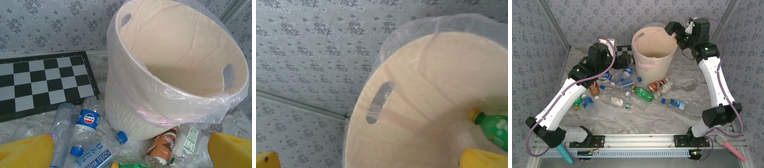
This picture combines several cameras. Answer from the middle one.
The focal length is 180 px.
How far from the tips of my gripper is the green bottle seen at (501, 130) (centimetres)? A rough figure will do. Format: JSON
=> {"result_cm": 34}
